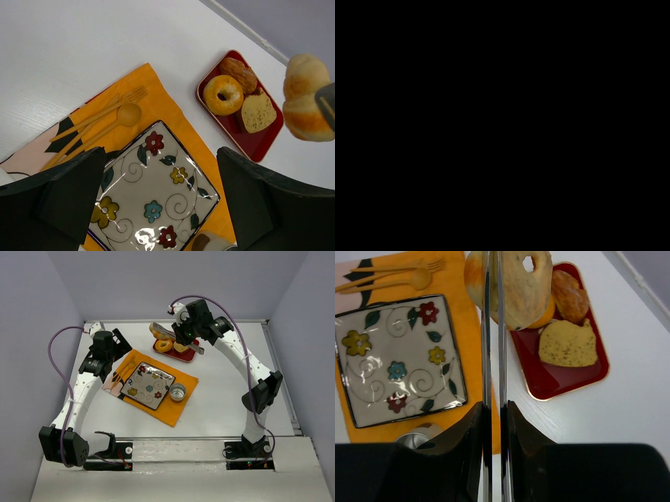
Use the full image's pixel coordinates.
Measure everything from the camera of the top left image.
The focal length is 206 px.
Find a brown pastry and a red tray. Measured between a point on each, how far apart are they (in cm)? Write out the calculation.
Brown pastry: at (238, 74), depth ~ 45.5 cm
Red tray: at (262, 149), depth ~ 49.2 cm
Difference in the image plane ~ 18.4 cm
Depth difference = 49.2 - 45.5 = 3.7 cm
Straight-line distance = sqrt(difference in the image plane**2 + depth difference**2) = sqrt(18.4**2 + 3.7**2) = 18.8 cm
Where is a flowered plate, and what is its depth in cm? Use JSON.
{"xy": [152, 180], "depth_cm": 37.0}
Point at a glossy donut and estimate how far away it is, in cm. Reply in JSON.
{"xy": [223, 94], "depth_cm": 43.9}
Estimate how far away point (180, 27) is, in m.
0.43
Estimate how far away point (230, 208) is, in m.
0.12
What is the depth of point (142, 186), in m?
0.36
